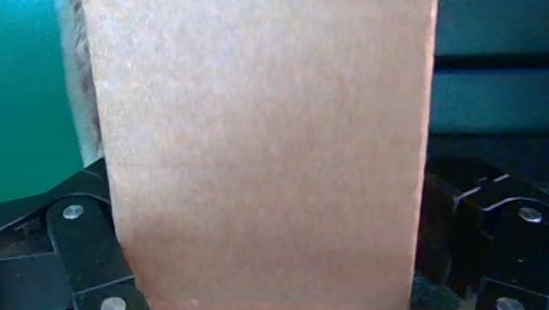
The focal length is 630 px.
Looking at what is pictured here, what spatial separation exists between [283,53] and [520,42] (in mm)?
347

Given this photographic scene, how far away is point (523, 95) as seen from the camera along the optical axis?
397 mm

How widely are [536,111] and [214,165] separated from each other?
339 millimetres

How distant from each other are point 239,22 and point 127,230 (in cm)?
4.5

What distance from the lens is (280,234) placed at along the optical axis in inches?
4.62

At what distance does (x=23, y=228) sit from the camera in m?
0.12

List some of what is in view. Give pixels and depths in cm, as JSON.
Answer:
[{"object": "small cardboard box", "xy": [257, 45], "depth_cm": 10.2}]

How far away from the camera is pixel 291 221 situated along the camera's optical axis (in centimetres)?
11.6

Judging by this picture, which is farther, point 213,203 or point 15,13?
point 15,13

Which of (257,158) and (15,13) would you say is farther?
(15,13)

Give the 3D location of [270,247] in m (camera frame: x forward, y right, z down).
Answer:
(0.118, -0.001, 0.017)

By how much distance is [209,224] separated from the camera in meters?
0.12

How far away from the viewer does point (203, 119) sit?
0.354 ft

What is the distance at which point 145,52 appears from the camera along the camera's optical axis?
0.337 feet

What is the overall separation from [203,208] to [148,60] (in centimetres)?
2.9

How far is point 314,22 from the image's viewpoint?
0.331 feet

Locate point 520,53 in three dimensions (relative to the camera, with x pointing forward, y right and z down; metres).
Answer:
(0.411, 0.159, -0.066)
